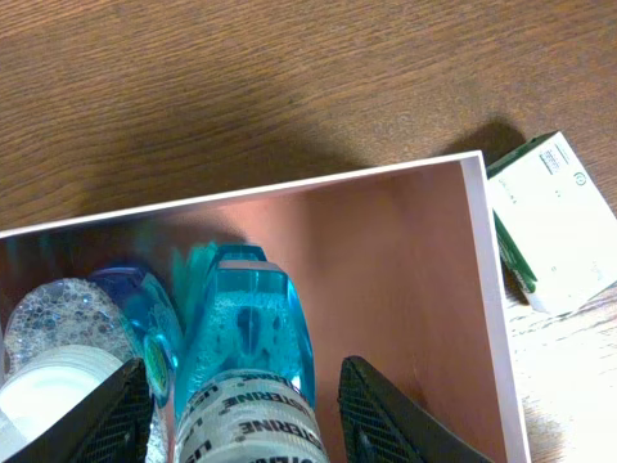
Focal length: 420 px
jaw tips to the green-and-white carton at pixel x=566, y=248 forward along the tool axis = 5 in
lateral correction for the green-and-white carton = Right
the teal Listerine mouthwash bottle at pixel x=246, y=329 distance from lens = 4 in
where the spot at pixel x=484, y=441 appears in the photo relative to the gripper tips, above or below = Below
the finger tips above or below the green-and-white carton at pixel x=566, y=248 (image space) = Below
